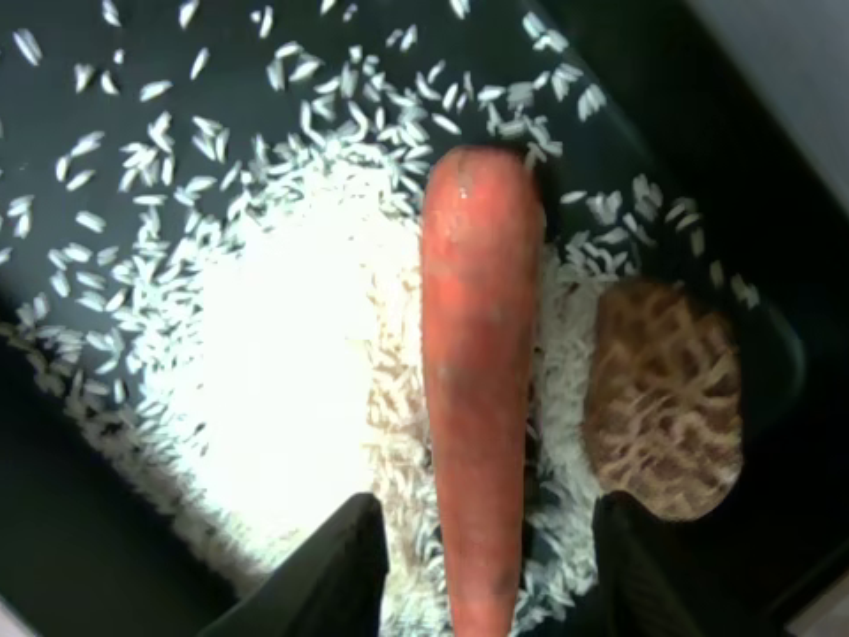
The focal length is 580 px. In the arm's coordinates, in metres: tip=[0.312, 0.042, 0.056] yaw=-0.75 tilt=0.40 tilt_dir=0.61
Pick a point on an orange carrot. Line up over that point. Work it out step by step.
Orange carrot: pixel (483, 227)
Spot straight below the gripper: (470, 448)
Gap right in the picture ≈ 0.002 m
Gap up in the picture ≈ 0.052 m
Picture right, in the arm's axes = (cos(yaw), sin(yaw)) = (cos(-0.75), sin(-0.75)) = (0.732, -0.682)
Picture up, in the arm's axes = (-sin(yaw), cos(yaw)) = (0.682, 0.732)
Move = gap right × picture right + gap up × picture up = 0.002 × (0.732, -0.682) + 0.052 × (0.682, 0.732) = (0.037, 0.037) m
New position = tip + move = (0.312, 0.042) + (0.037, 0.037) = (0.349, 0.079) m
Distance to move = √(0.037² + 0.037²) = 0.052 m
Lined up to begin with (within 0.02 m)? 0.052 ≥ 0.02, so no
